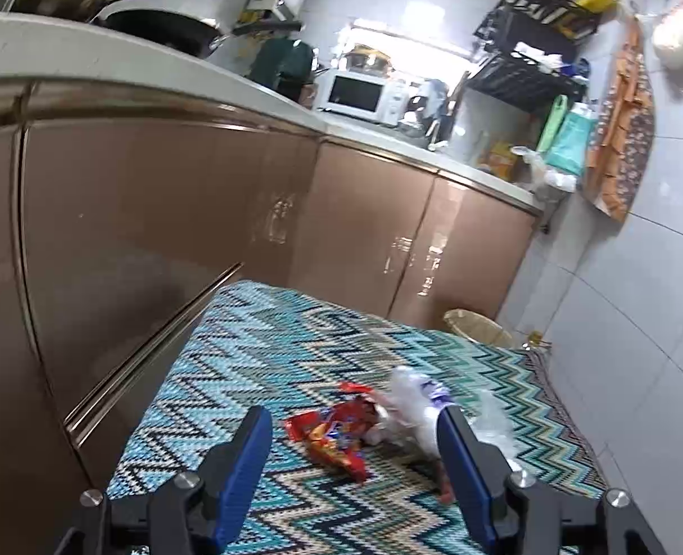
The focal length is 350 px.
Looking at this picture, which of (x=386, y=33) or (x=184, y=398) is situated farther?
(x=386, y=33)

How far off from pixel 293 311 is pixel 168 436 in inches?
11.46

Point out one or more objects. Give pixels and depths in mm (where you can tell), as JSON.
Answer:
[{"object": "crinkled red snack wrapper", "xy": [333, 435], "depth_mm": 289}, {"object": "crumpled clear plastic bag", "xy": [410, 401]}]

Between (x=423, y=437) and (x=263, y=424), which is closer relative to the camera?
(x=263, y=424)

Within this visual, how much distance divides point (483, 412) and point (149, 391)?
19.11 inches

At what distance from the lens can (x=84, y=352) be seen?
295 mm

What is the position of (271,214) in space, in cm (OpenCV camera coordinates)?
(-18.9, -17.2, 91.0)

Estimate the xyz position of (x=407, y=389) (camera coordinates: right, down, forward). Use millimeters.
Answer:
(61, 103, 303)

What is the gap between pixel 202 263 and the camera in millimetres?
573

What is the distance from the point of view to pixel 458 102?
5.243 feet

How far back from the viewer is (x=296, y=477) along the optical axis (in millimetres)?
266

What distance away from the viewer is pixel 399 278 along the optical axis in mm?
1382

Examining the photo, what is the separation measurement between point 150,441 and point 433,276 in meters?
1.24

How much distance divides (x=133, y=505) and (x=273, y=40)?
1470mm

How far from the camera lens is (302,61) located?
1.16 meters

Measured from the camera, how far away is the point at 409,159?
4.000ft

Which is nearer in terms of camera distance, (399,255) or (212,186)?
(212,186)

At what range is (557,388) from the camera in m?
0.98
